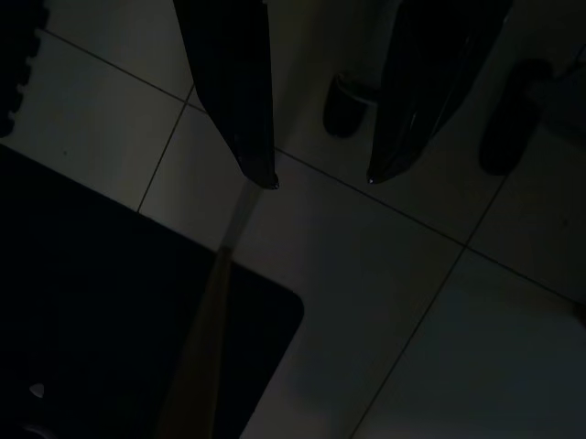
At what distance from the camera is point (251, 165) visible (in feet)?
0.30

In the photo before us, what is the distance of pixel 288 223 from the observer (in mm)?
699

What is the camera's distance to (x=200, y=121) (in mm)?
687

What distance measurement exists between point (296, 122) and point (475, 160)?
1.103 ft

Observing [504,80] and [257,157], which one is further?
[504,80]

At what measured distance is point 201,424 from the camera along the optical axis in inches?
12.47

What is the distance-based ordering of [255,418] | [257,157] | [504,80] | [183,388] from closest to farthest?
[257,157] < [183,388] < [504,80] < [255,418]

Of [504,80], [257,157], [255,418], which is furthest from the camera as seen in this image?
[255,418]

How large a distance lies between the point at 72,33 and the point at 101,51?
63 mm

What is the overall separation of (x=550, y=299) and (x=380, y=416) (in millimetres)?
413

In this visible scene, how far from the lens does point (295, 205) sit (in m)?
0.69

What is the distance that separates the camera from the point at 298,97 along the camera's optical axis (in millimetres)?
663

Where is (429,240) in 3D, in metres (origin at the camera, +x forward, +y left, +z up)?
(0.684, -0.263, -0.029)

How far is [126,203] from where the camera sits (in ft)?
2.36

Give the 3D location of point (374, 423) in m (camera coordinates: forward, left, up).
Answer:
(0.760, -0.177, -0.425)

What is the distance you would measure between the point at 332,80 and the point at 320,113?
0.06m

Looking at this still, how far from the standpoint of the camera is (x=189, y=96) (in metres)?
0.68

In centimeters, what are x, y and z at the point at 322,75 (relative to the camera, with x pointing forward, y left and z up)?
(65.2, -5.6, 27.1)

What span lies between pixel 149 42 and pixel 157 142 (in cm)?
18.4

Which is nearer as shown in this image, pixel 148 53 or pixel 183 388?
pixel 183 388

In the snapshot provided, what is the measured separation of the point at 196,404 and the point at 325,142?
490mm

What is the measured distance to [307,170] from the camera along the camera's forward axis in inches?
26.83

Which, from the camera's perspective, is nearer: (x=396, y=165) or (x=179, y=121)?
(x=396, y=165)
